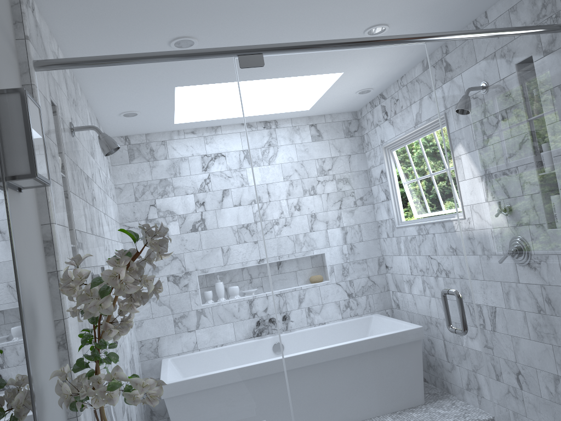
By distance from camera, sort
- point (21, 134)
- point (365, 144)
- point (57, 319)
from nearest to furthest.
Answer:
point (21, 134), point (57, 319), point (365, 144)

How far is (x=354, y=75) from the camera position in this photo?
21.2 ft

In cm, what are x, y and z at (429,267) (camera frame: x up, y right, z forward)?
(-63, 166, 540)

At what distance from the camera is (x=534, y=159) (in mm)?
5170

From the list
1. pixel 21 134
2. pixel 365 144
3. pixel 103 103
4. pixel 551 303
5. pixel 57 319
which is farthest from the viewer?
pixel 365 144

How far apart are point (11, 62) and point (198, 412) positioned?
3917 millimetres

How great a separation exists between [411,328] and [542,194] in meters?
1.91

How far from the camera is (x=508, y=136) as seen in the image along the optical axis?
541cm

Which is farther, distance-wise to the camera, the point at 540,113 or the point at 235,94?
the point at 235,94

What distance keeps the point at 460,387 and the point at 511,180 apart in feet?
7.23

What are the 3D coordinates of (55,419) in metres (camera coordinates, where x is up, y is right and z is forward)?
(-0.63, -0.68, 1.46)

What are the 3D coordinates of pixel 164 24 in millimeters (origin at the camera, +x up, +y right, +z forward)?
(861, -538, 2255)

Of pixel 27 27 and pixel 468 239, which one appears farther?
pixel 468 239

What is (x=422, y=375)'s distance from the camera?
15.7ft

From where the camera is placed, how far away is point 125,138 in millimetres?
6936

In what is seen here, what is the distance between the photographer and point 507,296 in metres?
4.65

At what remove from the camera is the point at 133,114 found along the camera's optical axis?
258 inches

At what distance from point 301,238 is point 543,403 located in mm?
3105

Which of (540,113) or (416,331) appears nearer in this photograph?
(416,331)

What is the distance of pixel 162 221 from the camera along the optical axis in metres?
6.39

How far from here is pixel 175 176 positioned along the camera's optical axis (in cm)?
667

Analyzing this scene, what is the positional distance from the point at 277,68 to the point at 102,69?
86.7 inches

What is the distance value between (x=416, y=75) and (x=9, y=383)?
628 centimetres
